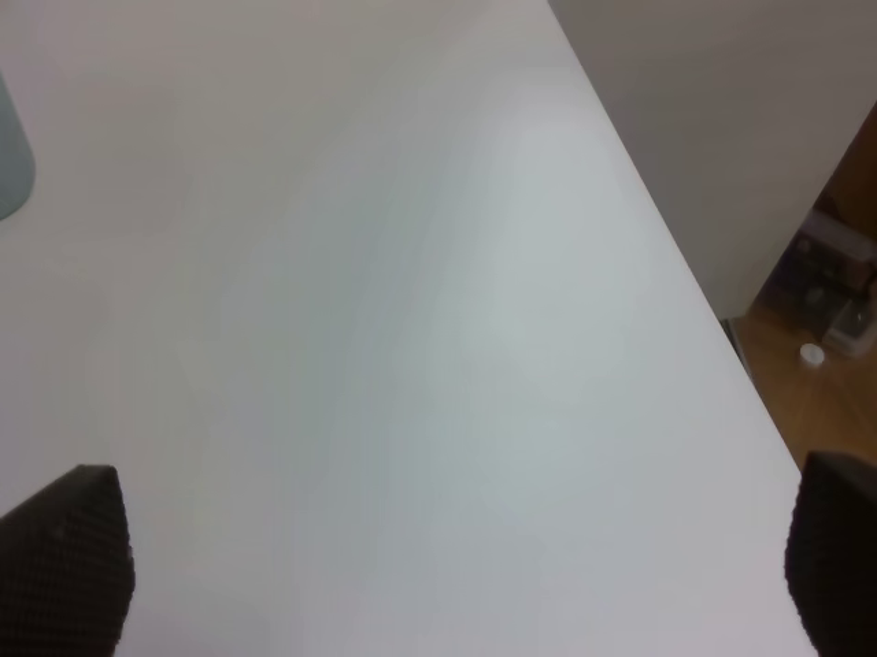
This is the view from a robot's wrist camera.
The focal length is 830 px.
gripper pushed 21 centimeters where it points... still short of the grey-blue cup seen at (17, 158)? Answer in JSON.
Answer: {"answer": true}
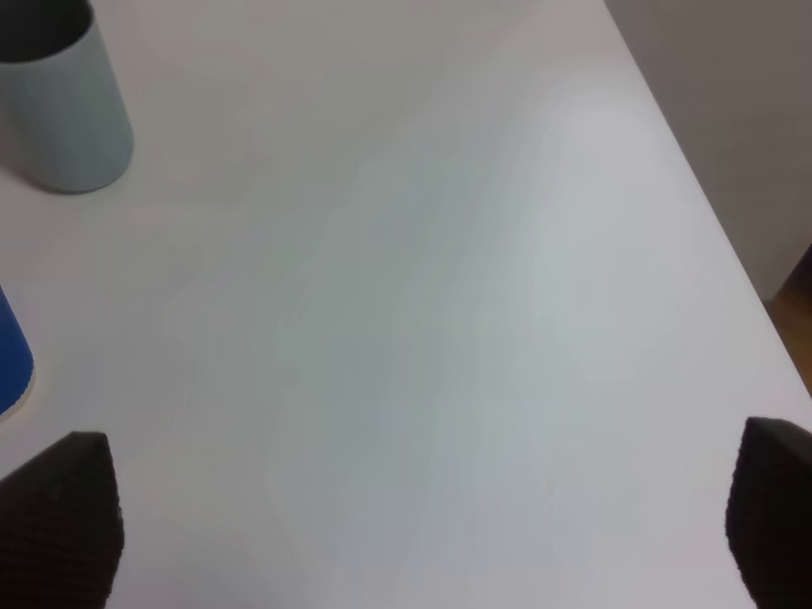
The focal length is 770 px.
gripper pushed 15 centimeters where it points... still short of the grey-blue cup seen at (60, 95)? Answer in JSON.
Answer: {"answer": true}
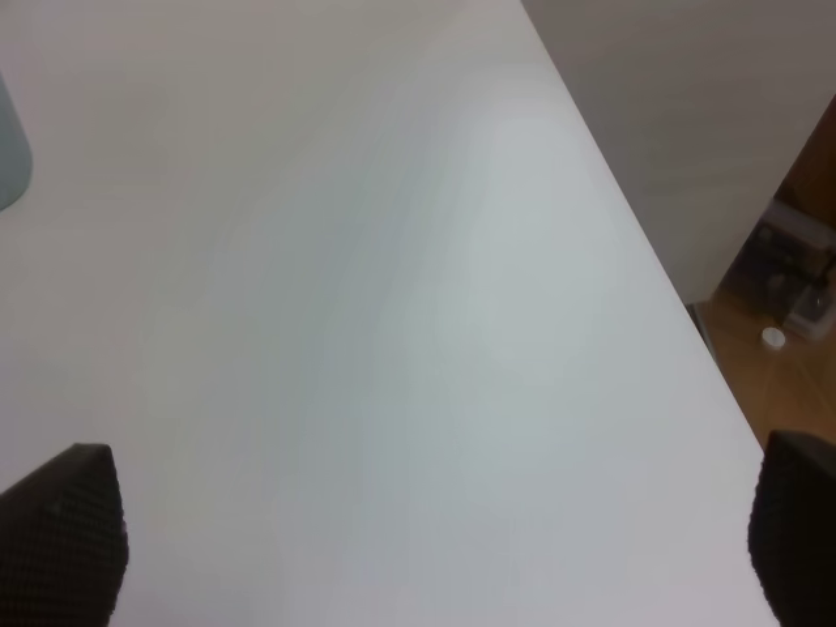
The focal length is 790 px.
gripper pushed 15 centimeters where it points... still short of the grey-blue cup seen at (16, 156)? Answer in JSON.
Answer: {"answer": true}
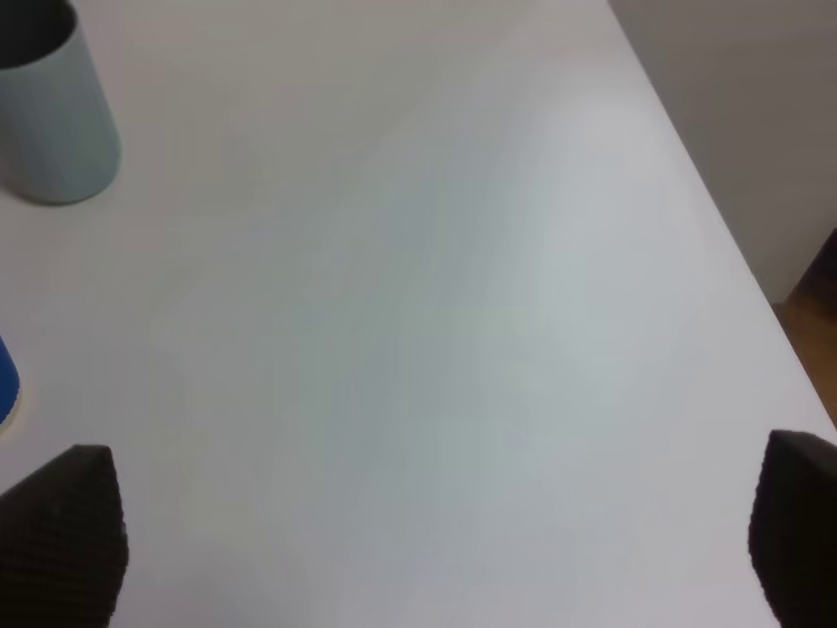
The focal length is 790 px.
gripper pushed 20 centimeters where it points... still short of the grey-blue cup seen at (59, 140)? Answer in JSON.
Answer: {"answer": true}
